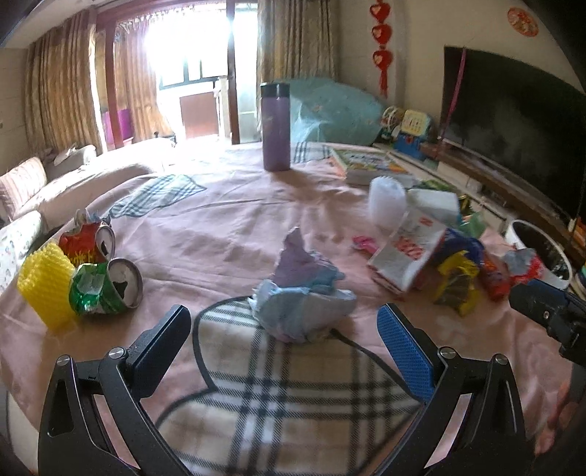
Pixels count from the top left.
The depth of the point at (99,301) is 15.5 centimetres.
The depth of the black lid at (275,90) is 39.0 centimetres.
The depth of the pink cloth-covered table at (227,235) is 28.7 centimetres.
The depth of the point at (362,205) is 35.3 centimetres.
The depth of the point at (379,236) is 28.7 centimetres.
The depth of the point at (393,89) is 142.9 centimetres.
